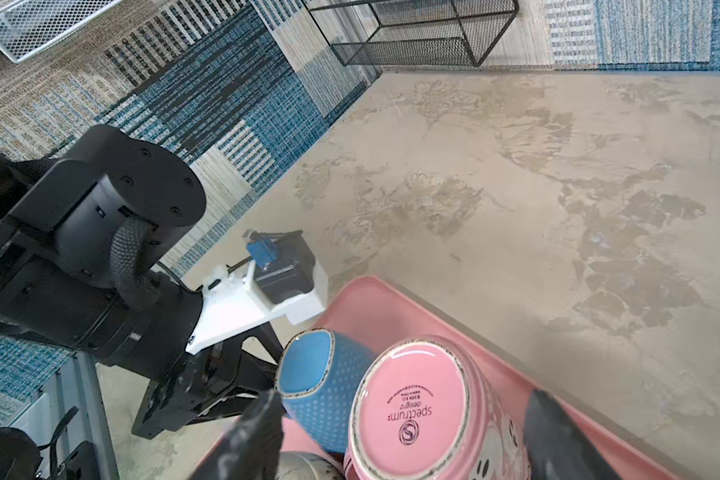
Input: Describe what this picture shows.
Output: A black robot arm reaches in from the left beside upside-down cups in a pink tray on a mottled beige surface, with a blue and cream patterned rug and wire mesh baskets beyond.
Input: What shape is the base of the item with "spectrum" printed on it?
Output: The base is round.
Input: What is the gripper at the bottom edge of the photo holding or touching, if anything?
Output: Its dark fingers are on either side of a pink mug, but it isn't clear whether they are touching it.
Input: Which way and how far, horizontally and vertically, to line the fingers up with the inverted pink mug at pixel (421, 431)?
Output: right by 1.1 cm, down by 12.0 cm
